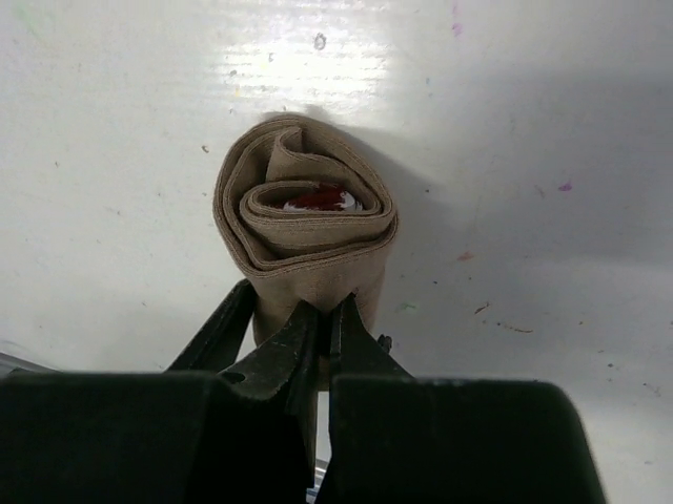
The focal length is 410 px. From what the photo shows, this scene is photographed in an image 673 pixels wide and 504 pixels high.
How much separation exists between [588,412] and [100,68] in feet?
0.80

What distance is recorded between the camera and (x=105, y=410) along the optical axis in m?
0.03

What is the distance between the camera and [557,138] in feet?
0.37

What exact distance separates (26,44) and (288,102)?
0.337 feet

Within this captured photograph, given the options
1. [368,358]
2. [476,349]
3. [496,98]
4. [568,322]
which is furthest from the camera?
[476,349]

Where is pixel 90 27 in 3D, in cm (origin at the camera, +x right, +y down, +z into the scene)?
(-8.4, -7.4, 13.5)

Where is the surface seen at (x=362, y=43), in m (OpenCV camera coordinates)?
(0.005, -0.056, 0.112)

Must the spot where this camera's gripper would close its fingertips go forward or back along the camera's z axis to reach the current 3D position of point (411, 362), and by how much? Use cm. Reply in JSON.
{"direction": "forward", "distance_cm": 5.5}

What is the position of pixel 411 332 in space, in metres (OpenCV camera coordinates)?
(0.030, 0.038, 0.189)

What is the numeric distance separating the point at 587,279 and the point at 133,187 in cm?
18.6

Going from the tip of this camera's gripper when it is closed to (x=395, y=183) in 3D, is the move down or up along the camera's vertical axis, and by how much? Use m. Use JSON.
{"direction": "up", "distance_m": 0.041}

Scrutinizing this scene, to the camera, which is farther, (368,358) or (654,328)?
(654,328)

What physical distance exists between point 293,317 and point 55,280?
0.24m

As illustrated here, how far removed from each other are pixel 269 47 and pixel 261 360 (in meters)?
0.09

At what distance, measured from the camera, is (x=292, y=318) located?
0.374 feet

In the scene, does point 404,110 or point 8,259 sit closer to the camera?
point 404,110

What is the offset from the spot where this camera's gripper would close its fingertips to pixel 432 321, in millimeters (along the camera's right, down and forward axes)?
(43, 13, 30)

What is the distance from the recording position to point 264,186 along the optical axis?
12.9 centimetres

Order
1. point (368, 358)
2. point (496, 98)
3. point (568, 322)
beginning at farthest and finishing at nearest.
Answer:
point (568, 322), point (496, 98), point (368, 358)

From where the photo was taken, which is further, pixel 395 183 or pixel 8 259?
pixel 8 259

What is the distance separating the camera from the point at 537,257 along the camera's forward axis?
0.14 meters

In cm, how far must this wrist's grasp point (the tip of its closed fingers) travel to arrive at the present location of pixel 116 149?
11.0

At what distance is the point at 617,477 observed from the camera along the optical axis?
8.43 inches

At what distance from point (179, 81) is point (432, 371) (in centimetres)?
16.7

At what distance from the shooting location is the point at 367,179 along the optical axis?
131 millimetres

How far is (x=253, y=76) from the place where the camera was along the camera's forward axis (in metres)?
0.13

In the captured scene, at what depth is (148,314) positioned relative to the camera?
10.35 inches
